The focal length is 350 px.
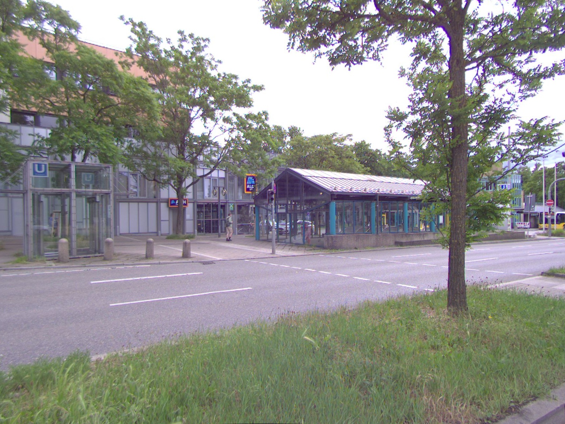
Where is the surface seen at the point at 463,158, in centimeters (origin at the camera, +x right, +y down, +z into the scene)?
(233, -66, 461)

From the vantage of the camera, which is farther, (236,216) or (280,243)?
(236,216)

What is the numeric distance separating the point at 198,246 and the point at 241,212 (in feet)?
70.0

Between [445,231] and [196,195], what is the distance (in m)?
28.6

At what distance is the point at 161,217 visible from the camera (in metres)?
29.2

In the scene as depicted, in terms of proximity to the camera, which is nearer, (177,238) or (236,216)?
(177,238)

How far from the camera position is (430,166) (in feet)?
15.2

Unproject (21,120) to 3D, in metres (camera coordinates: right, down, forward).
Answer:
(-21.72, -7.32, 27.99)

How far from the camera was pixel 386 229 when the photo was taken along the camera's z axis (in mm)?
22162

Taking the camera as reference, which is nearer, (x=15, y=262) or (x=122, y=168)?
(x=15, y=262)

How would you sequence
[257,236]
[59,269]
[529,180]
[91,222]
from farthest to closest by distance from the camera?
[529,180]
[257,236]
[91,222]
[59,269]

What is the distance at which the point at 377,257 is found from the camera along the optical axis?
14.1m

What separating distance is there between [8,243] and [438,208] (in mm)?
19489

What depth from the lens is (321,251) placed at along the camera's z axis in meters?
17.1

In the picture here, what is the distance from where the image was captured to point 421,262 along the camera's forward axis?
11918 mm

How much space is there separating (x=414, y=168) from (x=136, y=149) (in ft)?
76.0

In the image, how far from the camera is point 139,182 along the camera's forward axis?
28276 millimetres

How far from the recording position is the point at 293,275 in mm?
9237

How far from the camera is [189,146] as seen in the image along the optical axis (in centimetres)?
2908

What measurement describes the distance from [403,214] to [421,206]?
19.5m

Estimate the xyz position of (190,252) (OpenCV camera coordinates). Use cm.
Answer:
(-404, 171, 1505)

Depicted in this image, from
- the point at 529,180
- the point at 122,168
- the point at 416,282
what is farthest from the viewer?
the point at 529,180

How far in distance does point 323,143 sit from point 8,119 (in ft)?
81.0
